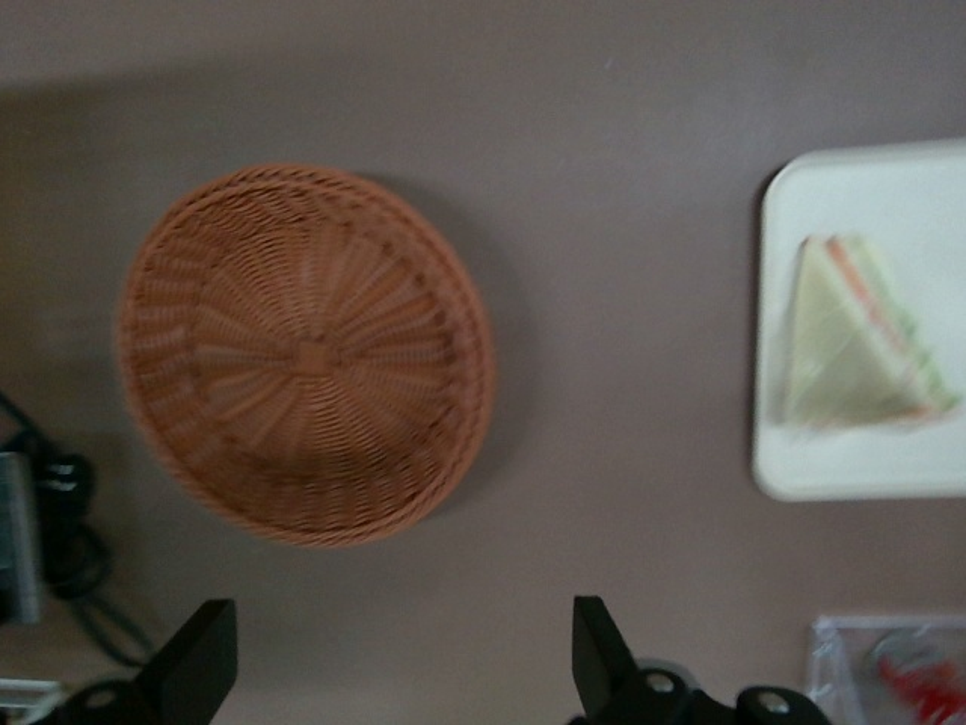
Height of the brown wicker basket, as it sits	55 mm
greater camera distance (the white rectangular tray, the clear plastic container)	The clear plastic container
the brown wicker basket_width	291 mm
